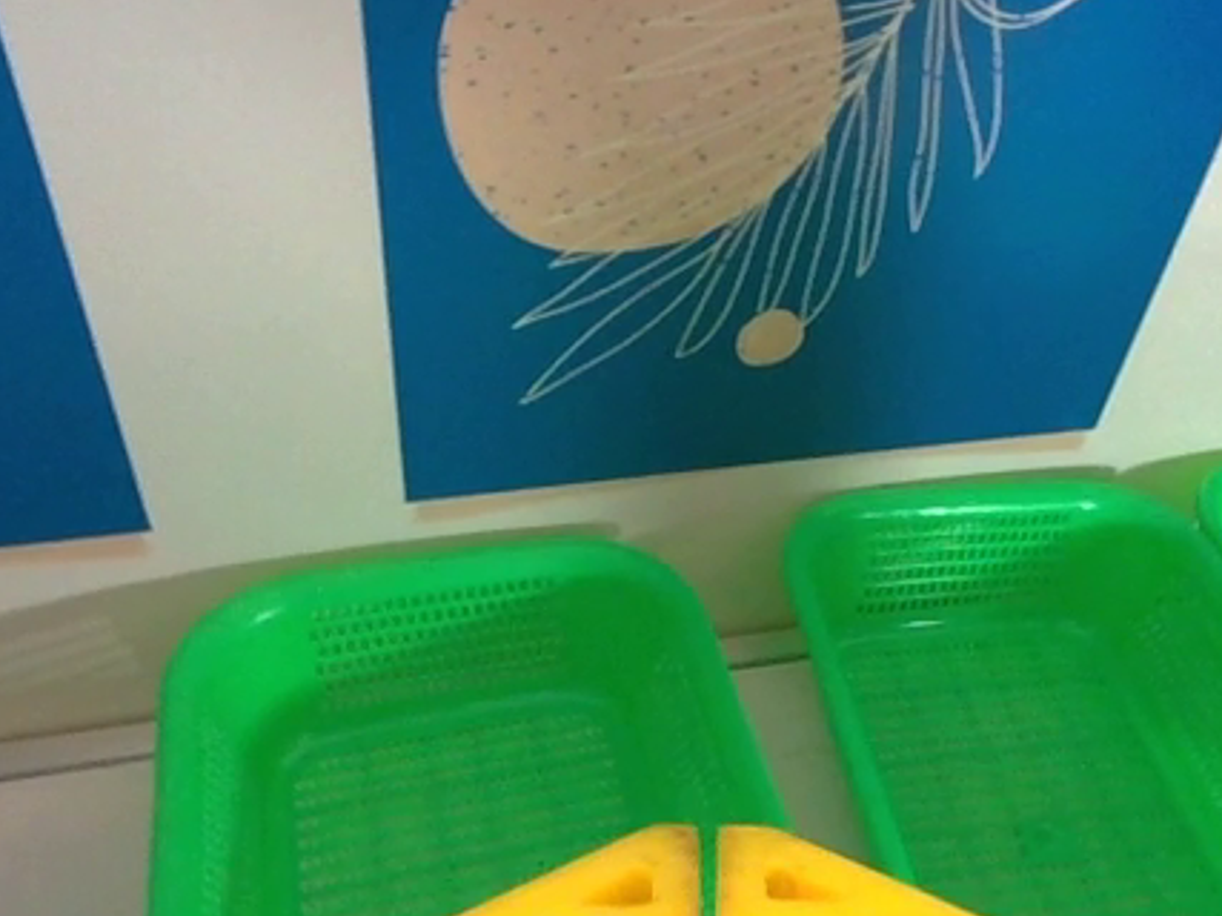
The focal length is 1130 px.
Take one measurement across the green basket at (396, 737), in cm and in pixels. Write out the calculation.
Physical size ≈ 28.2 cm
Edge pixels: (151, 900), (700, 610)
Size in pixels = √((700 - 151)² + (900 - 610)²) = 621 px
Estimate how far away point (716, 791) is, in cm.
54.0
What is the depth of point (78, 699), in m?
0.620
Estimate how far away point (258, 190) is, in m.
0.454
